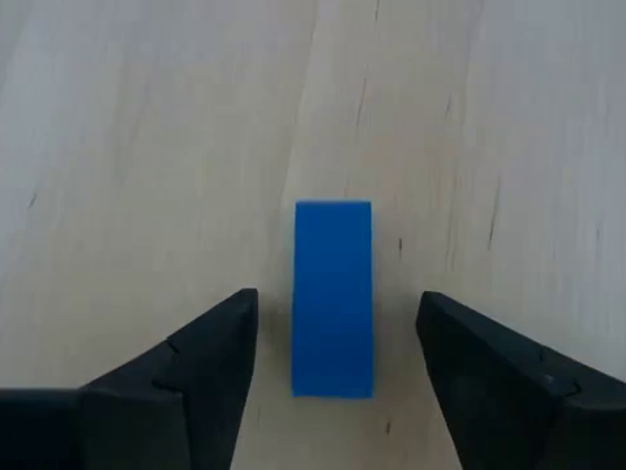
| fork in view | False. |
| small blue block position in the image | 334,299 |
